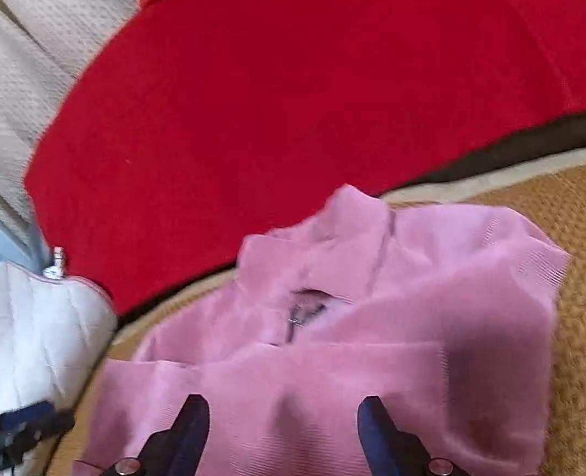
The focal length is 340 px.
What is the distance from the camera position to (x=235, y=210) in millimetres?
422

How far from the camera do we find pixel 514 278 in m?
0.13

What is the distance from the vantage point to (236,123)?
16.05 inches

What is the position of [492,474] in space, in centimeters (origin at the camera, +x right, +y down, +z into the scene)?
(7.9, 8.5, 8.8)

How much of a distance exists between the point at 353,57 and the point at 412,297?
0.29 m

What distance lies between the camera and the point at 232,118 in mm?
409

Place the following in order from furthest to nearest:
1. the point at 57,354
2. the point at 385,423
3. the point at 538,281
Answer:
the point at 57,354, the point at 538,281, the point at 385,423

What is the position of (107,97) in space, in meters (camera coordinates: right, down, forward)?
(-0.328, -0.277, 0.513)

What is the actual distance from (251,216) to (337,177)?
11.8cm

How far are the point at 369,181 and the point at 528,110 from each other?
18.8 centimetres

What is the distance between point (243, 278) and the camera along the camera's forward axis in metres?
0.30

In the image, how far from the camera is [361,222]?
9.77 inches

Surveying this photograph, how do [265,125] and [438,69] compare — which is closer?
[438,69]

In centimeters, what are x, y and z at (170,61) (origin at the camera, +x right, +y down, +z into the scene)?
(-17.8, -28.0, 44.1)

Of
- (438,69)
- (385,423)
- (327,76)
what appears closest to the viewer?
(385,423)

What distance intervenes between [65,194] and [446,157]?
71.7 cm

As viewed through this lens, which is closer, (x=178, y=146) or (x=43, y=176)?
(x=178, y=146)

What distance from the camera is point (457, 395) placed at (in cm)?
12.2

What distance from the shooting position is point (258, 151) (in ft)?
1.31

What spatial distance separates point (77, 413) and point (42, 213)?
55.1 cm

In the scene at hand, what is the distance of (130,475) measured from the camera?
0.06 meters

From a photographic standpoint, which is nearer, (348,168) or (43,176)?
(348,168)

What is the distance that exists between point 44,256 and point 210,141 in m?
0.87
